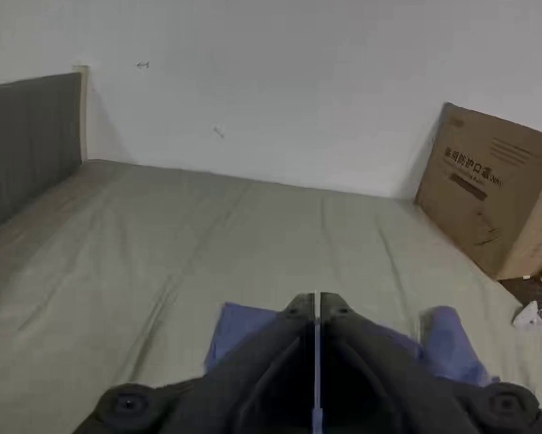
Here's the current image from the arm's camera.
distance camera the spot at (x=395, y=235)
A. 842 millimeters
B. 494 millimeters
A. 842 millimeters
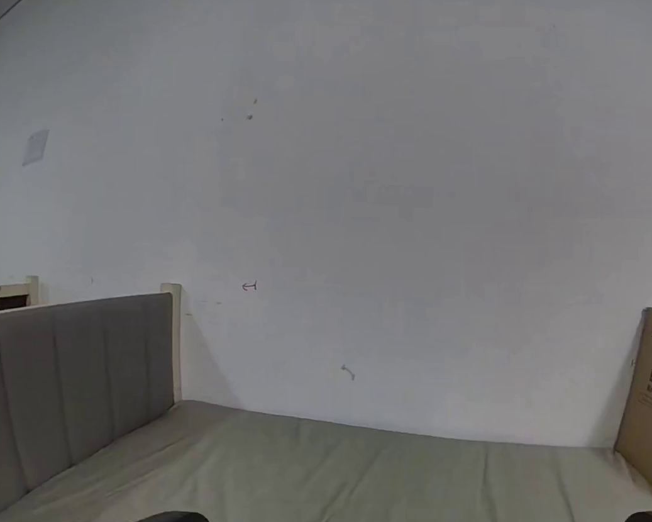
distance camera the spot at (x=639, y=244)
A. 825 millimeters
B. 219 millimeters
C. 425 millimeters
A. 825 millimeters
